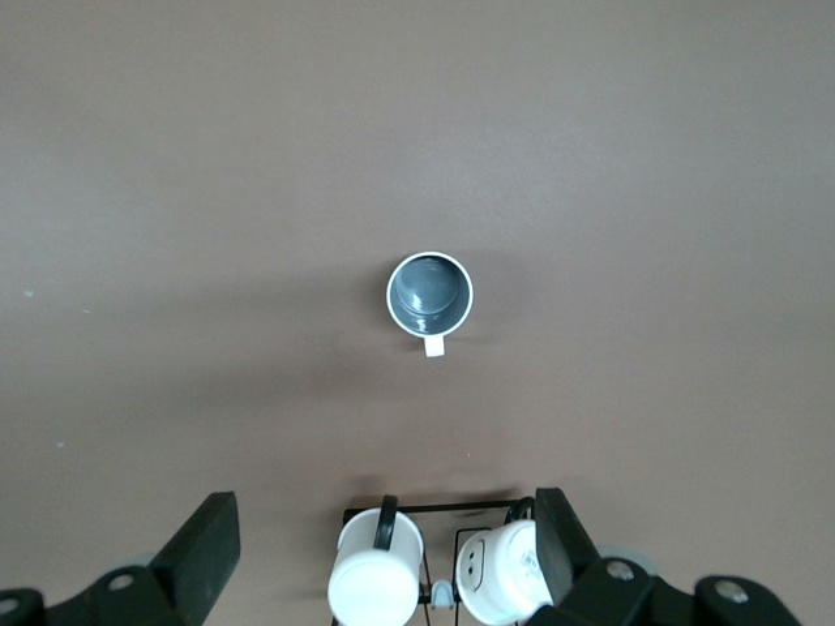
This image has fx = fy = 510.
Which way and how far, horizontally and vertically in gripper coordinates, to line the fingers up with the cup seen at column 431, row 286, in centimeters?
Right: 2.6 centimeters / up: 4.5 centimeters.
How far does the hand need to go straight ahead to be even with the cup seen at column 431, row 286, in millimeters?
About 414 millimeters.
